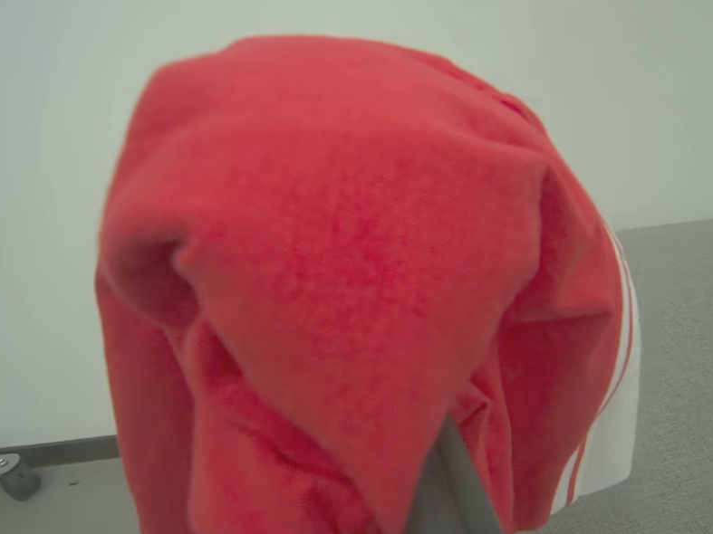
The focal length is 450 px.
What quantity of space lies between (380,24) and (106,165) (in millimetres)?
385

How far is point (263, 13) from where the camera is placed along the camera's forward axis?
0.525m

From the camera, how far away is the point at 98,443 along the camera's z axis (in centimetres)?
76.9

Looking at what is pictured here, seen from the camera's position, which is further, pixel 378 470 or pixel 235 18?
pixel 235 18

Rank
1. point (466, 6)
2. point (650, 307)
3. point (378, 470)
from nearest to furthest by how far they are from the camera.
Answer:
point (378, 470) < point (650, 307) < point (466, 6)

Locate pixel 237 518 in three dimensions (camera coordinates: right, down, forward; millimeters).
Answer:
(-17, 35, 60)

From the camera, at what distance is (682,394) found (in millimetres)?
268

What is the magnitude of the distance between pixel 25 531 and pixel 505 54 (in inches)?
37.40

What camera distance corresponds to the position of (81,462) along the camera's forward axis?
2.504ft

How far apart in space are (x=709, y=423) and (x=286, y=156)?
0.308 meters

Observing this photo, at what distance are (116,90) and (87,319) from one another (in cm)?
33.6

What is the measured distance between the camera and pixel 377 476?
5.9 centimetres

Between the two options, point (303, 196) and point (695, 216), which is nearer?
point (303, 196)

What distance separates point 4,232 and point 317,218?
739 millimetres

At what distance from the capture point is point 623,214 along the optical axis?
0.610 metres

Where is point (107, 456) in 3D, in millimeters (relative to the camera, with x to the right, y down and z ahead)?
(-436, 332, 761)

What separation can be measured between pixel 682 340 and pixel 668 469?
0.409 feet

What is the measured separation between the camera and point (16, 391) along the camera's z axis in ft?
2.394

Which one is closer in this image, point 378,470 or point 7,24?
point 378,470

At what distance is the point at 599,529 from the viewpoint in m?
0.215

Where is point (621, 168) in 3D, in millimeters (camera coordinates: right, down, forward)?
(363, -135, 586)

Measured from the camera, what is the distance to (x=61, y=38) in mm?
534

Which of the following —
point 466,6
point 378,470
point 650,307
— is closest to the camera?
point 378,470
